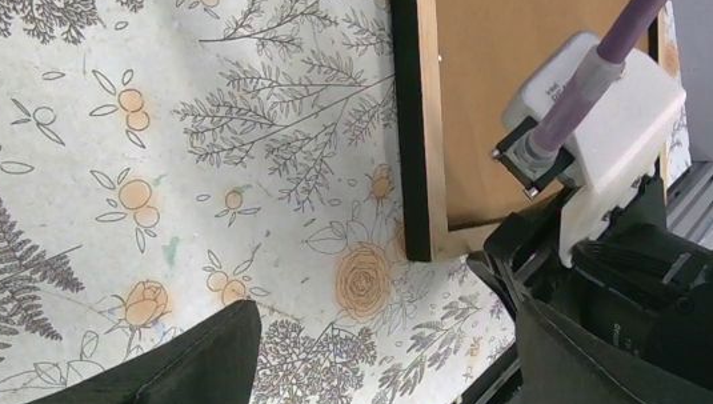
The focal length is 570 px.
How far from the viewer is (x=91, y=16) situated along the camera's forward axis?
22.4 cm

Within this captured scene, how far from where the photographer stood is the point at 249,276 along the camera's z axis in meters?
0.27

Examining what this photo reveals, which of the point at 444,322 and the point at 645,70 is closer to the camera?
the point at 645,70

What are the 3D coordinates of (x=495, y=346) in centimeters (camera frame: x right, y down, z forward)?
(9.7, 10.0, 38.7)

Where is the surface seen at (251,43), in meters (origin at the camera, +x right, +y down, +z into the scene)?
(-0.047, -0.071, 0.267)

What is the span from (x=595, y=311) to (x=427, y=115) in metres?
0.14

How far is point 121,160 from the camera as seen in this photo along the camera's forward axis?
231 mm

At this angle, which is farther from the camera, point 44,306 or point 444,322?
point 444,322

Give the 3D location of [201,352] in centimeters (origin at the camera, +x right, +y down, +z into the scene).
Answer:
(-2.8, 2.7, 10.5)

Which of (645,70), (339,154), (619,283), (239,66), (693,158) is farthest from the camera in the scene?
(693,158)

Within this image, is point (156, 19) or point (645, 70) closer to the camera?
point (645, 70)

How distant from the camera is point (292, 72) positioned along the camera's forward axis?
0.925 feet

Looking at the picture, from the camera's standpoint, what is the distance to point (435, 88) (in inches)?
12.68

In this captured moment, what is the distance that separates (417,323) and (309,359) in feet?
0.26

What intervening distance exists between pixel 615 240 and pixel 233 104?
176mm

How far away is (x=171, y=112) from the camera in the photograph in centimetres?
24.3

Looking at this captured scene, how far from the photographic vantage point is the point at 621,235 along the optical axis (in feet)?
0.77

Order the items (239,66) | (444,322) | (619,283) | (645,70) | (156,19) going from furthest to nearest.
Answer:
(444,322) → (239,66) → (156,19) → (619,283) → (645,70)

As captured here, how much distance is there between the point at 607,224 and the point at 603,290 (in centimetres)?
2.8

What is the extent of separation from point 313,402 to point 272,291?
0.06m

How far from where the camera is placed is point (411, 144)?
321 millimetres

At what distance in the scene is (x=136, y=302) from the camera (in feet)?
0.76

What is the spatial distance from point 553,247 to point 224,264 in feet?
0.47
